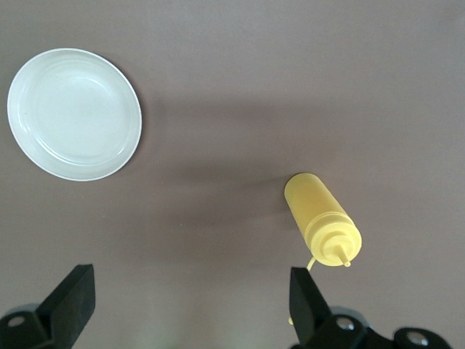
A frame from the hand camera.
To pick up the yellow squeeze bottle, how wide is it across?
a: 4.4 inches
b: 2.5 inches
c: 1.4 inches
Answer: b: 2.5 inches
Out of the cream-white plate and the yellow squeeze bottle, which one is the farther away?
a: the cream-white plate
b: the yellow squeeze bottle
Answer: a: the cream-white plate
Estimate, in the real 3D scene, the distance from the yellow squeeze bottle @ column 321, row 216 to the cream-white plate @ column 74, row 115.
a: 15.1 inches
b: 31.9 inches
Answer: a: 15.1 inches
